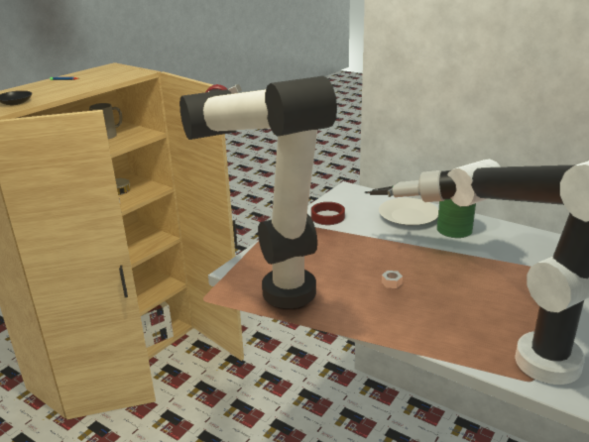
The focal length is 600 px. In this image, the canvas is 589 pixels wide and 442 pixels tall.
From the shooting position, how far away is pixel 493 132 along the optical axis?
5.257 feet

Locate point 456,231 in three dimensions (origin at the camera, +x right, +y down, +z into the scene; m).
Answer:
(0.398, 0.026, 1.466)

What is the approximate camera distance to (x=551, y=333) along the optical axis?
100.0 cm

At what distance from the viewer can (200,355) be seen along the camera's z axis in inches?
93.45

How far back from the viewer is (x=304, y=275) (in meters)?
1.281

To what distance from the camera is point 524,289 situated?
1.271 meters

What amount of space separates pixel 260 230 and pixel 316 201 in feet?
1.593

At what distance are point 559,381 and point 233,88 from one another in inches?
35.44

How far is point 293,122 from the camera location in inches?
38.31

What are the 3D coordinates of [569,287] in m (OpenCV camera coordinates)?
(0.426, 0.104, 0.923)

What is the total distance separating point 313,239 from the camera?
119.2 cm

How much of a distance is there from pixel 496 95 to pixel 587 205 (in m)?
0.771

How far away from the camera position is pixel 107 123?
2.055 metres

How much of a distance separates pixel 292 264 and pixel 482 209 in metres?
0.750

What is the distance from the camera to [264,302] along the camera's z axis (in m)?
1.255

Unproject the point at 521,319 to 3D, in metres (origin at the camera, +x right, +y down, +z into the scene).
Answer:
(0.449, 0.195, 1.181)

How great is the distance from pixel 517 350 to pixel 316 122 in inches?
21.23
